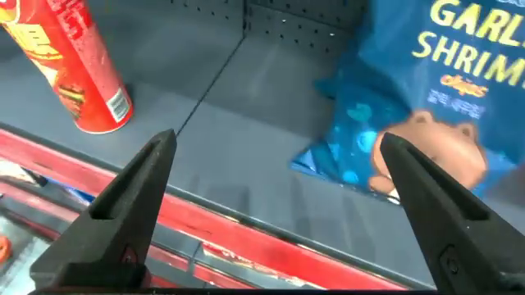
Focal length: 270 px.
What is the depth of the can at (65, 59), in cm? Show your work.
True size ≈ 6.5 cm
Endpoints: (44, 76), (99, 34)
Apparent size = √((99 − 44)² + (76 − 34)²) = 69 px
Distance from the camera = focal length × true size / apparent size = 270 × 6.5 / 69 = 25.4 cm
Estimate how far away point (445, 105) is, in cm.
20.7
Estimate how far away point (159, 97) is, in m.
0.35
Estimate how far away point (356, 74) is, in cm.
25.1
